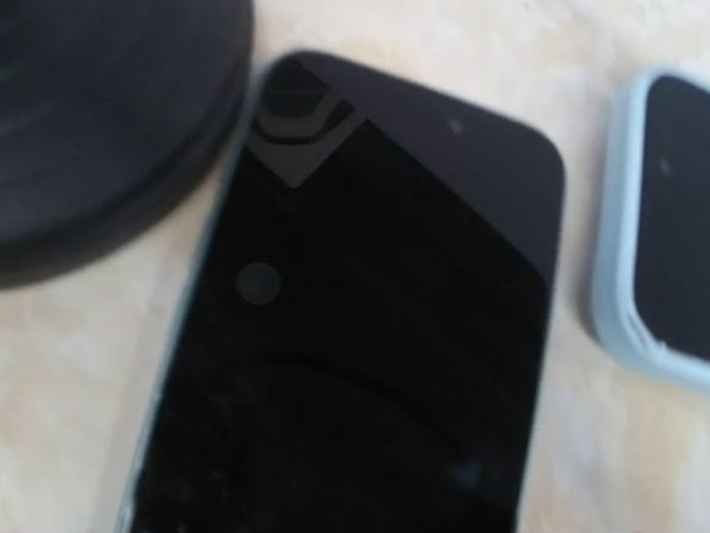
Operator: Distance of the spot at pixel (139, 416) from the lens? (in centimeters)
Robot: 10.5
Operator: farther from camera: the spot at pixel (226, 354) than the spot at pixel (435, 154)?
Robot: No
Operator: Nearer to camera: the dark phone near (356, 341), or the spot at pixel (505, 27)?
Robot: dark phone near (356, 341)
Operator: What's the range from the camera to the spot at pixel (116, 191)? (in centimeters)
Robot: 10.4
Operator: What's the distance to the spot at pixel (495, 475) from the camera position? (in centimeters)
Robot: 11.2
